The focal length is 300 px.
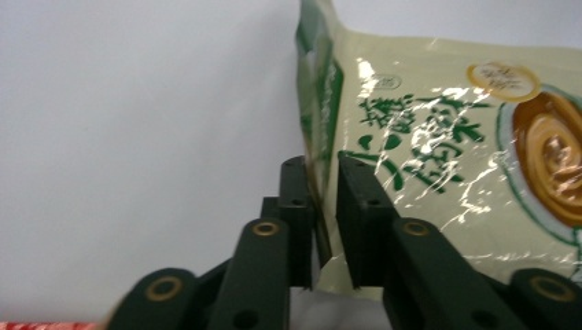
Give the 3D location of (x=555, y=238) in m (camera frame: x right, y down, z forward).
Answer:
(0.088, 0.025, 0.099)

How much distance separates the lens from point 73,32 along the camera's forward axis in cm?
16.4

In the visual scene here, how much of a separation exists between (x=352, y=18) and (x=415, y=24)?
0.112 ft

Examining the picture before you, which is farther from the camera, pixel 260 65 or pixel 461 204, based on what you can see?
pixel 260 65

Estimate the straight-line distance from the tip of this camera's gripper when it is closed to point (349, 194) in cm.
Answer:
3.1

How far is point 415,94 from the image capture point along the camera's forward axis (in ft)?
0.443

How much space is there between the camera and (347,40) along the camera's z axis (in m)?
0.156

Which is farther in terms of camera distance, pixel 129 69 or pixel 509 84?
pixel 129 69

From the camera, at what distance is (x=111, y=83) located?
15.1cm

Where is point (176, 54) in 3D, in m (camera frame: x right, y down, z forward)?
(-0.061, -0.058, 0.156)

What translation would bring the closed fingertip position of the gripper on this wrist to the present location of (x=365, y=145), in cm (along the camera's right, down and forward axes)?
(2.2, -1.6, 1.4)

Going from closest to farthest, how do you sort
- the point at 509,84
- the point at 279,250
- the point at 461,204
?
the point at 279,250 < the point at 461,204 < the point at 509,84

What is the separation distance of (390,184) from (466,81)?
62 millimetres

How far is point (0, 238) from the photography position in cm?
12.3

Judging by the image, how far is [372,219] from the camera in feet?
0.241

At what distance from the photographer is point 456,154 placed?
11.9 centimetres

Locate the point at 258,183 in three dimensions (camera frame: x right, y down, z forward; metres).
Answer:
(-0.014, 0.008, 0.129)

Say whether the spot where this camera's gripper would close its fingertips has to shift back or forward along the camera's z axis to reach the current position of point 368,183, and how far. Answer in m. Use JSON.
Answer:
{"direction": "back", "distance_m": 0.029}

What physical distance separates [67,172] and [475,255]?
0.557 feet

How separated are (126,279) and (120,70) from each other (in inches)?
4.09

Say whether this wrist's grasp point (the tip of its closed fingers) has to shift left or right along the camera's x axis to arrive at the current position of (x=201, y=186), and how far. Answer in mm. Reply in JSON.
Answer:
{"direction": "left", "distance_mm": 49}

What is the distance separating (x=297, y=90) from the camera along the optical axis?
0.145 m

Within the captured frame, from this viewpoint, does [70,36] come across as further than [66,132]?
Yes

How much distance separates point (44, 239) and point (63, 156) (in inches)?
1.49

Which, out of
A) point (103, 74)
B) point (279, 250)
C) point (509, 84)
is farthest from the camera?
point (103, 74)

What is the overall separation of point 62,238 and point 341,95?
135 mm

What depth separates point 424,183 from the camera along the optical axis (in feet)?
0.383
